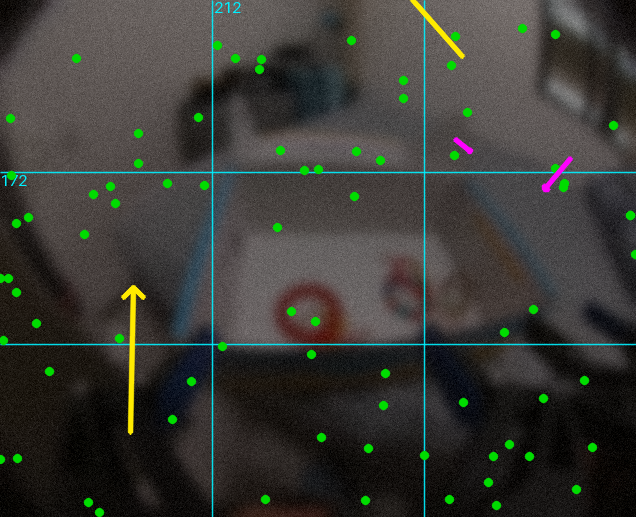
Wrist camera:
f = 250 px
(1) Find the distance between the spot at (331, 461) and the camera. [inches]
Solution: approx. 20.1 inches
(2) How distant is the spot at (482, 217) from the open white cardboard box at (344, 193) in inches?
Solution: approx. 7.8 inches
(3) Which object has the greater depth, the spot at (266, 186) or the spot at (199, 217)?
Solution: the spot at (199, 217)
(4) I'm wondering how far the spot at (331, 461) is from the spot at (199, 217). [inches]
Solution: approx. 26.9 inches
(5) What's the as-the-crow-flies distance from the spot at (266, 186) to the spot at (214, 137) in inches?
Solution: approx. 22.2 inches
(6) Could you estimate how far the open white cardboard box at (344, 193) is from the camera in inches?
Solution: approx. 13.0 inches
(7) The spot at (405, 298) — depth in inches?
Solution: approx. 11.9 inches
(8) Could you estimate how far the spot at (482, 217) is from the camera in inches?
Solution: approx. 11.2 inches
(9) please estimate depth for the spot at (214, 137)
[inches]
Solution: approx. 27.6 inches
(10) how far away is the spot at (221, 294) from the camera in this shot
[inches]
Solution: approx. 8.9 inches
